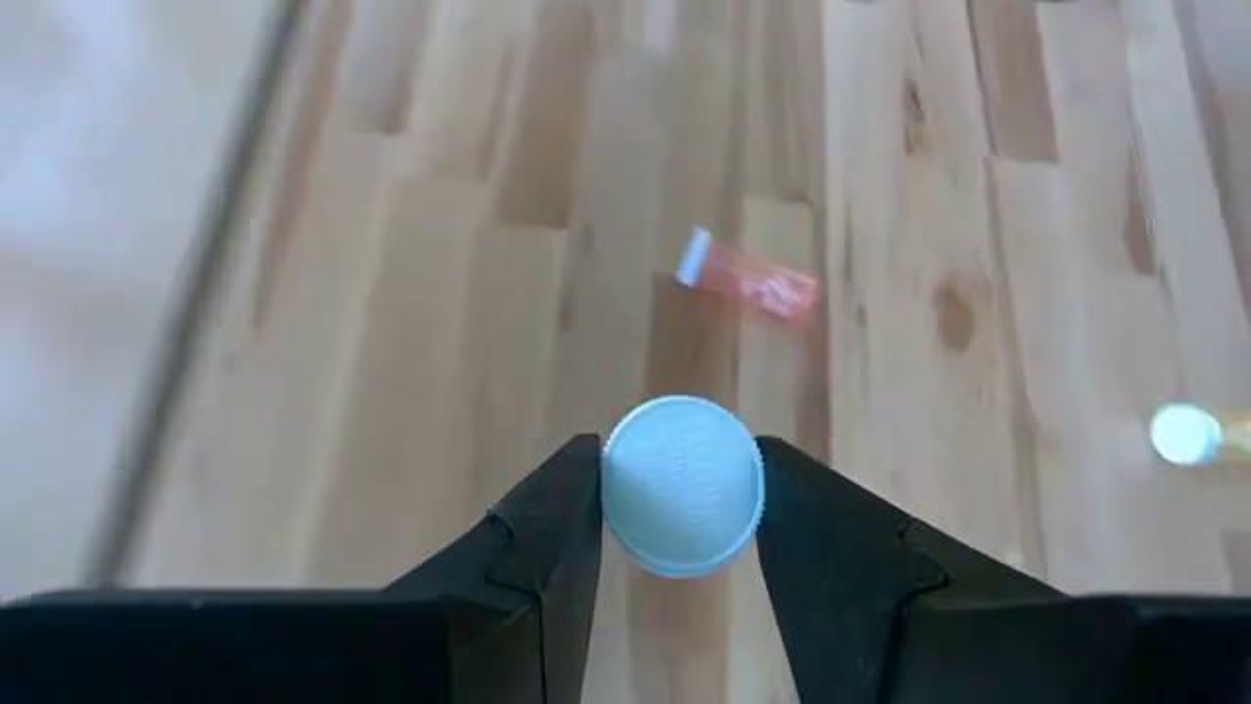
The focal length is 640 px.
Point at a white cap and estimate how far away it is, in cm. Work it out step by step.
Location: (681, 485)
Edge pixels: (684, 396), (684, 577)
Apparent size = 577 - 396 = 181 px
Actual size ≈ 2.7 cm
Distance from the camera = focal length × actual size / apparent size = 640 × 2.7 / 181 = 9.5 cm
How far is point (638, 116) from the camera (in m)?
0.337
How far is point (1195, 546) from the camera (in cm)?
28.1
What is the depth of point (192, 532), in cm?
25.8
